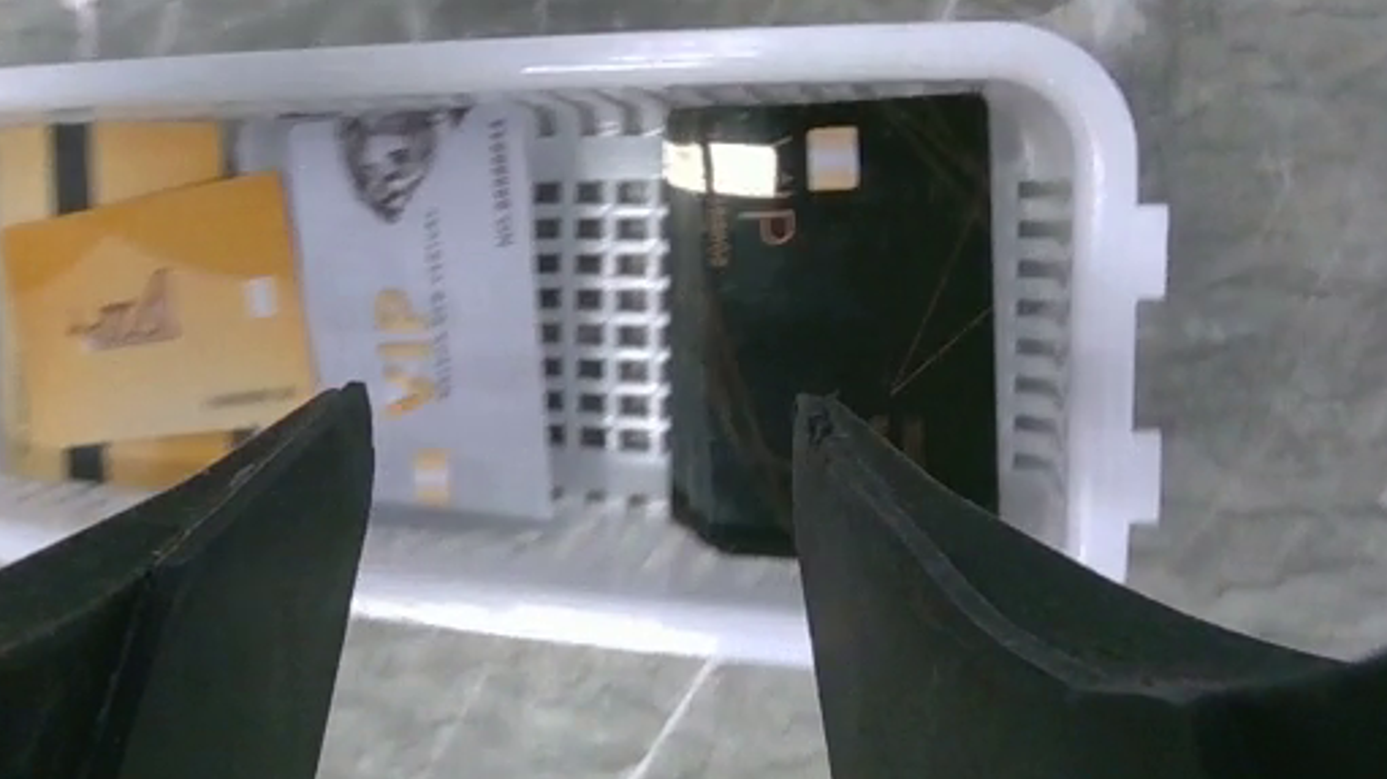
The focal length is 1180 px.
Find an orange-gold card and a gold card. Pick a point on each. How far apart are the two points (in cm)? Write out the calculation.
Orange-gold card: at (153, 280), depth ≈ 26.6 cm
Gold card: at (66, 166), depth ≈ 27.3 cm
Difference in the image plane ≈ 3.5 cm
Depth difference = 27.3 − 26.6 = 0.7 cm
Straight-line distance = √(difference in the image plane² + depth difference²) = √(3.5² + 0.7²) = 3.6 cm
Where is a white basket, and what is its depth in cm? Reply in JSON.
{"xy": [601, 579], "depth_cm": 22.0}
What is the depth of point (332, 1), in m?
0.266
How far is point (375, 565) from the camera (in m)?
0.230
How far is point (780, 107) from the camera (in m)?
0.217
